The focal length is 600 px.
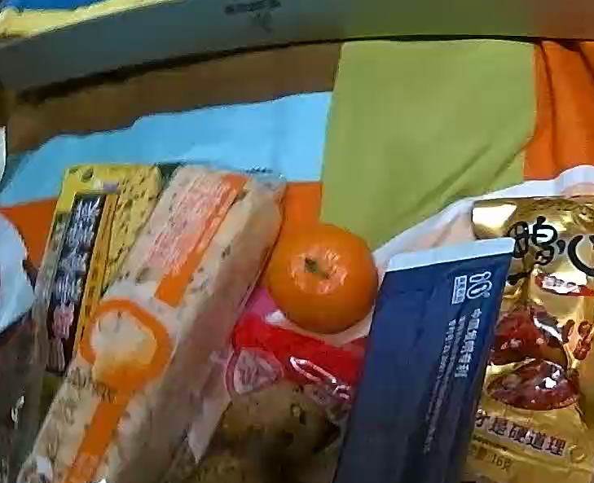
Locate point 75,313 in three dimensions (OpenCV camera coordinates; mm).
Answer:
(-83, 24, 214)

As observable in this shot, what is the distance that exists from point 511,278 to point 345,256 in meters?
0.053

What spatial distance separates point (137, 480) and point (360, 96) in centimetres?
16.1

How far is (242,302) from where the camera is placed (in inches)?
7.87

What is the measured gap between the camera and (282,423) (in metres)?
0.166

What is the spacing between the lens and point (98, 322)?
184 mm

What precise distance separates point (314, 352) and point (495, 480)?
0.231 ft

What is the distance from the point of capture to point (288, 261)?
0.200m

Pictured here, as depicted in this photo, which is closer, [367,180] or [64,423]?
[64,423]

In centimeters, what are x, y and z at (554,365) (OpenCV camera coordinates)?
(7.4, 3.4, 16.1)

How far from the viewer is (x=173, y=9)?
24.7 centimetres

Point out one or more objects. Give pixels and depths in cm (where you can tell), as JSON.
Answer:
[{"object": "small mandarin", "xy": [321, 275], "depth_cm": 19.4}, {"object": "gold pouch", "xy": [556, 344], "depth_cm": 16.4}, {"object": "dark blue packet", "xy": [426, 377]}, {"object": "tray", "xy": [368, 15], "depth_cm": 23.4}]

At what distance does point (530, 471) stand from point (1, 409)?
0.538 ft

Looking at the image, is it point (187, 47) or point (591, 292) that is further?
point (187, 47)

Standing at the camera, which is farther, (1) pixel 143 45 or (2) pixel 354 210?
(1) pixel 143 45

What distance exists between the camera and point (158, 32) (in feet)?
0.857

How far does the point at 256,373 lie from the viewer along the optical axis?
0.186 meters

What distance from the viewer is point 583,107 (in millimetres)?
205
